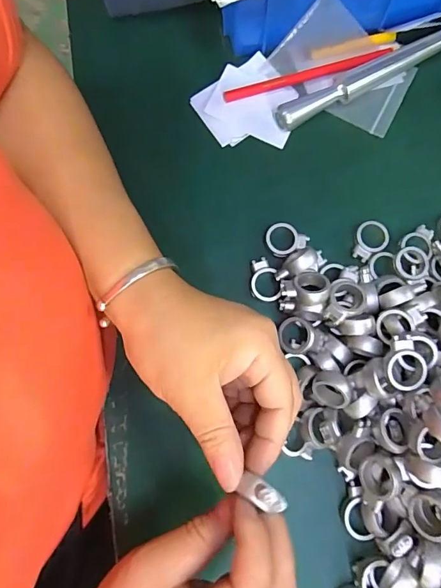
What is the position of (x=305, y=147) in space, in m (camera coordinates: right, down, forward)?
(0.073, -0.125, 0.329)

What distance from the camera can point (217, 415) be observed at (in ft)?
0.688

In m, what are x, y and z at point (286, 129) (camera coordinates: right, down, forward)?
(0.055, -0.137, 0.323)

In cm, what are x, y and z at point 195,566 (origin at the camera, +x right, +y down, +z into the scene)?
(-1.1, 13.3, 22.1)

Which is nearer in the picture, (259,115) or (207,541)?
(207,541)

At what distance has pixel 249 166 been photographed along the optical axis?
332mm

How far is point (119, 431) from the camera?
303mm

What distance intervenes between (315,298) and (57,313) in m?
0.160

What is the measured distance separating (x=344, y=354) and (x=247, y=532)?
0.424 ft

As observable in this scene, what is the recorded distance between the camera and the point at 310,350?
0.286m

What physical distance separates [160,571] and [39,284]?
0.151 m

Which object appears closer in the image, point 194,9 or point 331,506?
point 331,506

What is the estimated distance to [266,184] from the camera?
1.078ft

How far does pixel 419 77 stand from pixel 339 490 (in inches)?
13.47

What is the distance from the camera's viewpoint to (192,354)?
20.6cm

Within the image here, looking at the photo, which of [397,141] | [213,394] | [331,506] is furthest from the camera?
[397,141]

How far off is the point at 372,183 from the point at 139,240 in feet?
0.662

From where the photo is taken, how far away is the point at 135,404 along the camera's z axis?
306mm

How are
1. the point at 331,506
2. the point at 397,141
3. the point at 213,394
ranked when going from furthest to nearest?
the point at 397,141, the point at 331,506, the point at 213,394

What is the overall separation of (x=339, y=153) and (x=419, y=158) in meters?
0.068

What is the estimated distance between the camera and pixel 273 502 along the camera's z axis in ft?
0.673

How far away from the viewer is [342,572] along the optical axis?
0.286 m

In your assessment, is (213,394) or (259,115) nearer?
(213,394)
